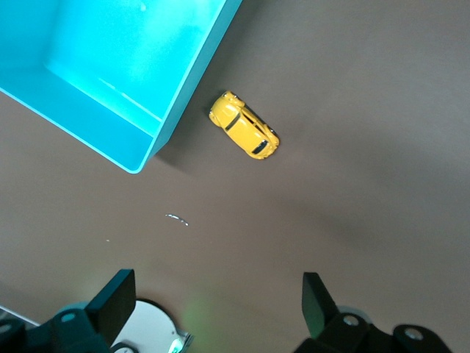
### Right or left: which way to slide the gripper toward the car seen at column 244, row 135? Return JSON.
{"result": "right"}

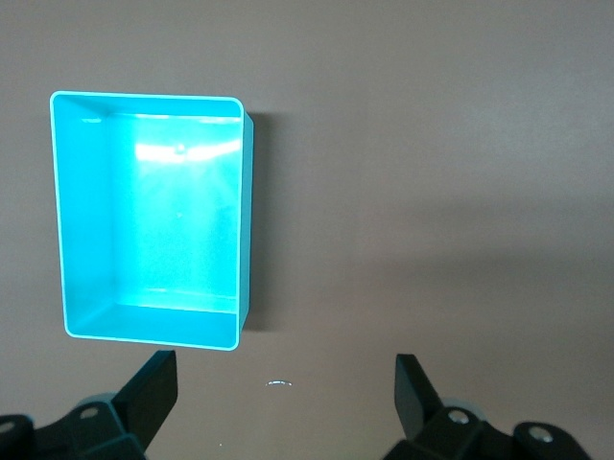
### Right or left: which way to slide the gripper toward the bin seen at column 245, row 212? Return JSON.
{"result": "left"}

